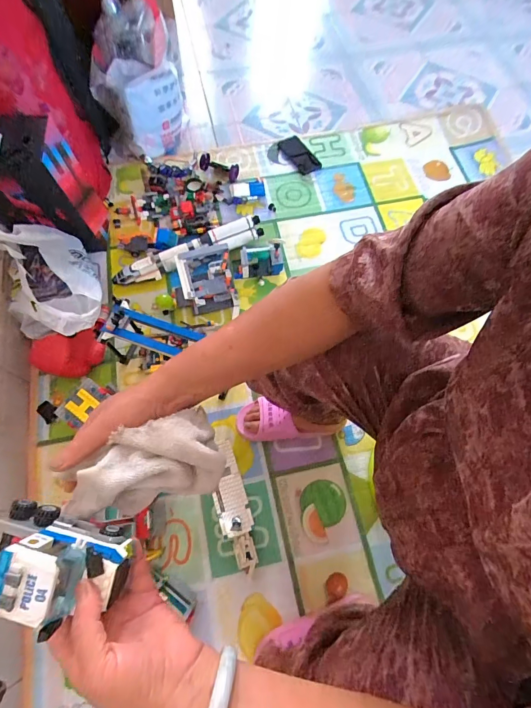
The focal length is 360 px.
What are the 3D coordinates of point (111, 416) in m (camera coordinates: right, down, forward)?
(-0.152, 0.062, 0.354)

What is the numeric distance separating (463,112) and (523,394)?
1275mm

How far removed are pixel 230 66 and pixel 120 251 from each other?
892 millimetres

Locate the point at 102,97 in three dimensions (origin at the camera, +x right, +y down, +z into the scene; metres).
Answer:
(-0.497, -0.785, 1.099)

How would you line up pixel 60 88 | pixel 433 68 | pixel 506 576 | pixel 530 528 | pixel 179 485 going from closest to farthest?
pixel 530 528, pixel 506 576, pixel 179 485, pixel 60 88, pixel 433 68

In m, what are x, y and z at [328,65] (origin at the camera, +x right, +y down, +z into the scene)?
(0.210, -0.967, 1.205)

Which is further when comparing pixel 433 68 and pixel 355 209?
pixel 433 68

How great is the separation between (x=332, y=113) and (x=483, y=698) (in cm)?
149.3

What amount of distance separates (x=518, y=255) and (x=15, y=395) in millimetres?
950

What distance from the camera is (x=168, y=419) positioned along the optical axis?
1.176ft

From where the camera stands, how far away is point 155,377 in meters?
0.371

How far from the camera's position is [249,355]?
1.216 feet

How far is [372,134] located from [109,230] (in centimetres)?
88.0

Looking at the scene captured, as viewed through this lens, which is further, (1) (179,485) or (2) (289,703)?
(1) (179,485)

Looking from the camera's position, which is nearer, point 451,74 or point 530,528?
point 530,528

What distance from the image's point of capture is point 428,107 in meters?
1.190

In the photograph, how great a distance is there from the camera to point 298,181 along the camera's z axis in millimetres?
1123

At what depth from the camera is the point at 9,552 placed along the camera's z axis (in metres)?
0.259

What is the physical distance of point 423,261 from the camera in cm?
28.6

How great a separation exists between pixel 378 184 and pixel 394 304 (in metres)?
0.964

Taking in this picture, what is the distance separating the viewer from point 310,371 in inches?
18.22

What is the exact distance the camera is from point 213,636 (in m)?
0.685

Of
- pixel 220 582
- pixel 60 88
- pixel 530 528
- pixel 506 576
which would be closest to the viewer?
pixel 530 528
